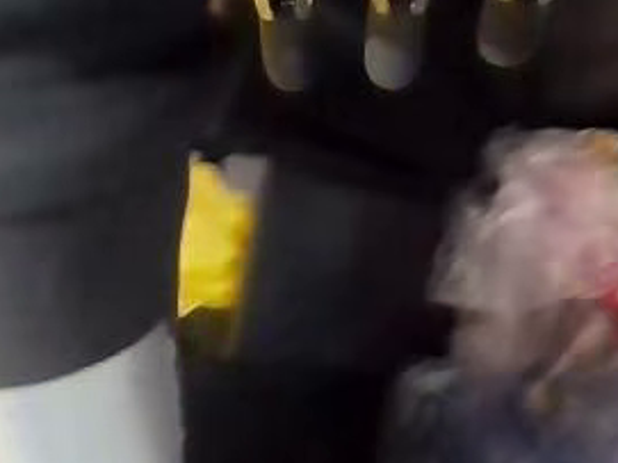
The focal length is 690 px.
I want the one farther from the camera, the spot at pixel (83,325) or the spot at pixel (404,459). Answer in a sentence.
Answer: Of the pair the spot at pixel (83,325) and the spot at pixel (404,459), the one farther out is the spot at pixel (404,459).
How far does the camera sit from the spot at pixel (482,423)? Roughly is fine. Answer in a sentence.
Answer: From the lens, the spot at pixel (482,423) is about 48 cm away.
What distance separates the spot at pixel (534,315) from the camera? Roughly is fine. Answer in a sentence.
Answer: In this image, the depth of the spot at pixel (534,315) is roughly 48 cm.
How far away does the spot at pixel (575,281) sit from the point where this was shot? Roughly is fine. Answer in a sentence.
Answer: In camera coordinates, the spot at pixel (575,281) has a depth of 47 cm.
What distance is the spot at pixel (441,254) from the camera at? Roughly is fine. Answer in a sentence.
Answer: The distance from the camera to the spot at pixel (441,254) is 51 cm.
distance camera the spot at pixel (589,135)
Roughly is fine. Answer in a sentence.
Answer: The depth at the spot at pixel (589,135) is 47 cm.
need distance the spot at pixel (534,315) to the spot at pixel (575,281)
Roughly is fine. Answer in a sentence.
Answer: The vector from the spot at pixel (534,315) to the spot at pixel (575,281) has a length of 4 cm.
